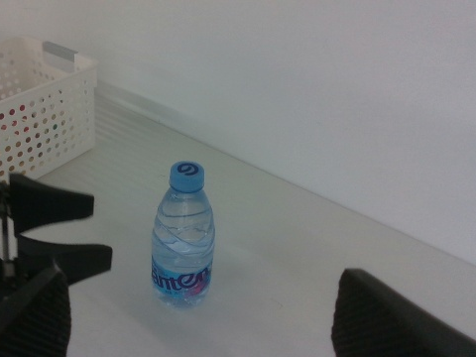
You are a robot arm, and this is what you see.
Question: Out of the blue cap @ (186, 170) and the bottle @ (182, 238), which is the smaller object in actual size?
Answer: blue cap

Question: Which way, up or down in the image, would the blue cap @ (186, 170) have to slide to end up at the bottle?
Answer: down

